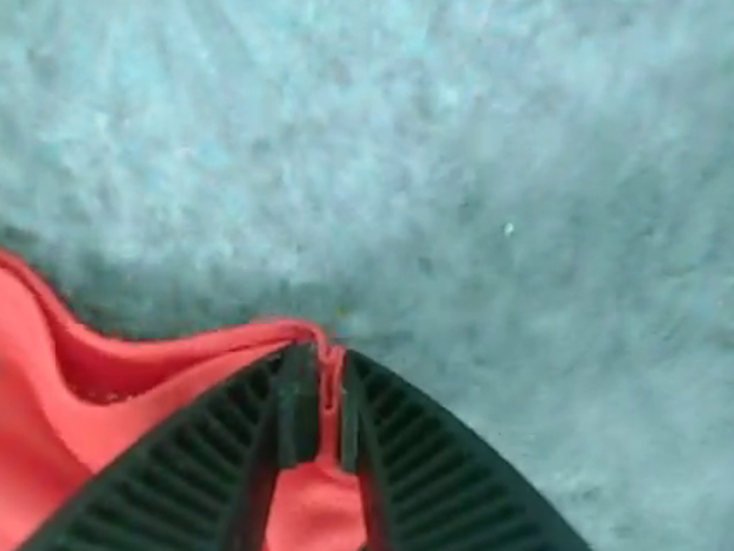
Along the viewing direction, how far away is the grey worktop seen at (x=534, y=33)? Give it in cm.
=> 10.9
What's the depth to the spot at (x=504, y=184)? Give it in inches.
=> 4.7
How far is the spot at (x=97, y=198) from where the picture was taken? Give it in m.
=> 0.121
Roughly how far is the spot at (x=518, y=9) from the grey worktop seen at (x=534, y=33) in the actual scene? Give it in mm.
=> 4
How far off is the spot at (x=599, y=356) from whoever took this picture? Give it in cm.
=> 13.4
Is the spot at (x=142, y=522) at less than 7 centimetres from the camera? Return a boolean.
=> false
